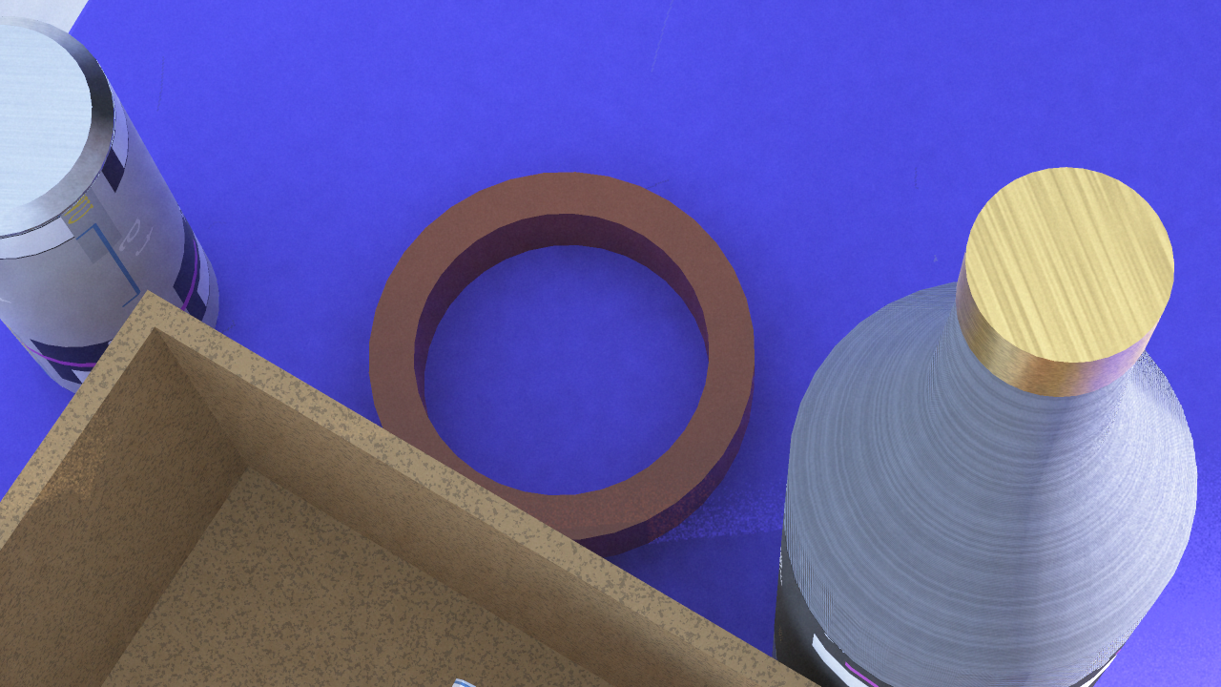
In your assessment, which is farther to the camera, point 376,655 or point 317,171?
point 317,171

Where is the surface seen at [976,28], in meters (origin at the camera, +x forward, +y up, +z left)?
(0.714, 0.087, -0.101)

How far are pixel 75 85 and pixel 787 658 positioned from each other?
0.205m

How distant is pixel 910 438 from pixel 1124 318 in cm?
7.6

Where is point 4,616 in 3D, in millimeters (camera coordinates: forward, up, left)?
(578, -61, 135)

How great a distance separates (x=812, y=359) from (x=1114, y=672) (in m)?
0.113

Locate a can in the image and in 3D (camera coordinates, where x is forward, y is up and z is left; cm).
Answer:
[81,209], at (57.4, 3.0, 11.7)

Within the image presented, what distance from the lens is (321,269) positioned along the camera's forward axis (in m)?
0.700

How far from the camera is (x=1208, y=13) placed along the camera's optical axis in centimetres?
71.2

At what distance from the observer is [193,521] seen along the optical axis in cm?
66.3

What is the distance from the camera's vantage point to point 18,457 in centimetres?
68.8

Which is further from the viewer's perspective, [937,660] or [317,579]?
[317,579]

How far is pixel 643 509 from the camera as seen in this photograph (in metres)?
0.651

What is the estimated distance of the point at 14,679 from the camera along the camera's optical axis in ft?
1.984

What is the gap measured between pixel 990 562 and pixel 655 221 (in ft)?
0.800

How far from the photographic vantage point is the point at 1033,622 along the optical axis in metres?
0.460

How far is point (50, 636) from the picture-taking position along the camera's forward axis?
611 mm
